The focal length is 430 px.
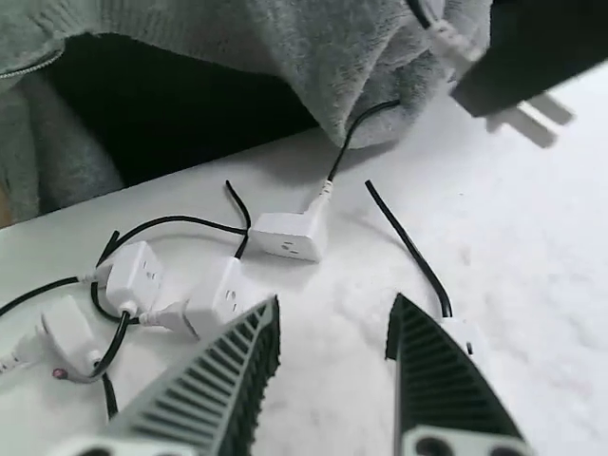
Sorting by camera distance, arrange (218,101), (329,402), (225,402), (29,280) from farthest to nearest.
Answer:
(218,101) → (29,280) → (329,402) → (225,402)

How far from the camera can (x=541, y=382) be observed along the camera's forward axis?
0.187 metres

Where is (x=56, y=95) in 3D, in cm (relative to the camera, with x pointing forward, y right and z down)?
(36.6, -20.2, -10.8)

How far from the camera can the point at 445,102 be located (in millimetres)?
346

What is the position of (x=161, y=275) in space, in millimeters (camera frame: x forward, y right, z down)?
(270, -85, 32)

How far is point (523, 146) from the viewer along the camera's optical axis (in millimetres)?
294

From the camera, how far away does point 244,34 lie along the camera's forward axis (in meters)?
0.332

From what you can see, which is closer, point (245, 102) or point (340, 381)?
point (340, 381)

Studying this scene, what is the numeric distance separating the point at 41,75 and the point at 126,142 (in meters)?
0.086

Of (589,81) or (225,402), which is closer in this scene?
(225,402)

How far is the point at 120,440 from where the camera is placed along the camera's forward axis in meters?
0.078

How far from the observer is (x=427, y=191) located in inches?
10.96

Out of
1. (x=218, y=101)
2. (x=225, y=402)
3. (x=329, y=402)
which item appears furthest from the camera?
(x=218, y=101)

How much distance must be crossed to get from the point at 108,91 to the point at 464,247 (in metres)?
0.318

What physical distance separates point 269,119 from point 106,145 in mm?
156

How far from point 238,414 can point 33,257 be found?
10.70 inches

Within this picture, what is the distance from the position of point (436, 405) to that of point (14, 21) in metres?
0.344

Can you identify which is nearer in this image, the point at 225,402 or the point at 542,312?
the point at 225,402

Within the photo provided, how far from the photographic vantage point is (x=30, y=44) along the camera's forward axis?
0.965ft

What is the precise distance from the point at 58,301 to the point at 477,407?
22.5 cm

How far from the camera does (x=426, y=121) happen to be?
332 mm

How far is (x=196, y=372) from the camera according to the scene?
0.097 metres

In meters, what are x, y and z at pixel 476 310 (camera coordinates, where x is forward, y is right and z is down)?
(0.215, 0.090, 0.043)
